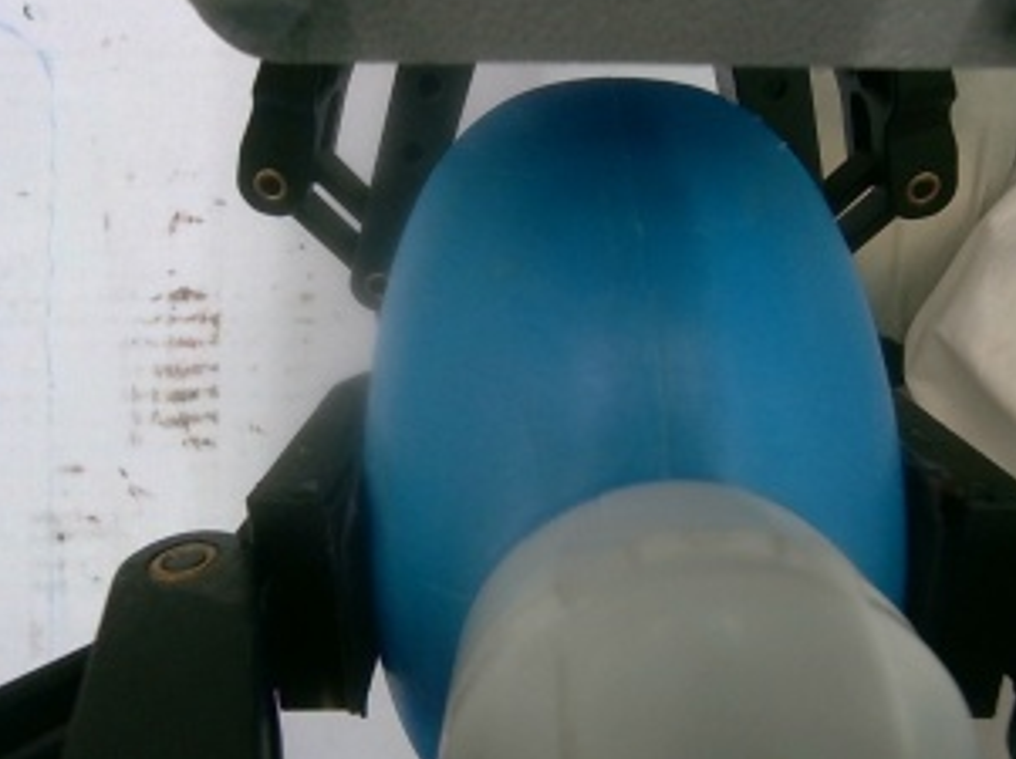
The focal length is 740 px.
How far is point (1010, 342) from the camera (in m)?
0.385
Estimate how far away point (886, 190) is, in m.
0.111
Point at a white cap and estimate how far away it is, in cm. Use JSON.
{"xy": [686, 649], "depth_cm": 5.0}
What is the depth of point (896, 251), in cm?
45.1
